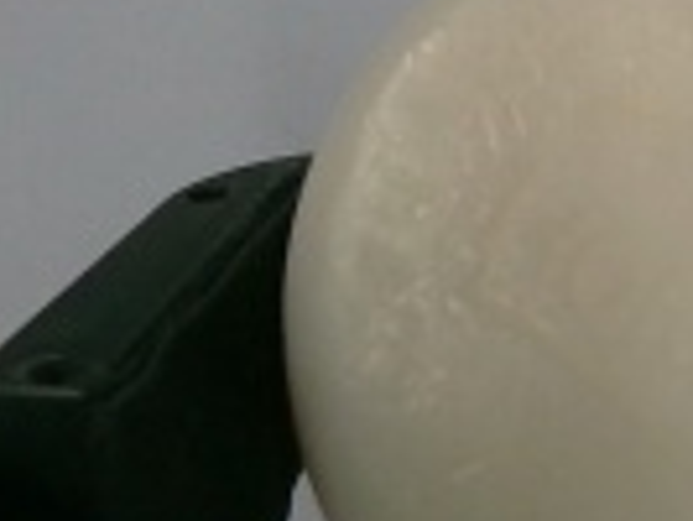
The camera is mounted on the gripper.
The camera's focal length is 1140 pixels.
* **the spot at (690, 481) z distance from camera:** 7.0 cm
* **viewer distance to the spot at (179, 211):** 8.6 cm
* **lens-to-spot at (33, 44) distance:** 12.6 cm
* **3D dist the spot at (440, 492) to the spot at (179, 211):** 2.8 cm
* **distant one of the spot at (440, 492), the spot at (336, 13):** the spot at (336, 13)
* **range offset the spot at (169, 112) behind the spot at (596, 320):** 4.9 cm
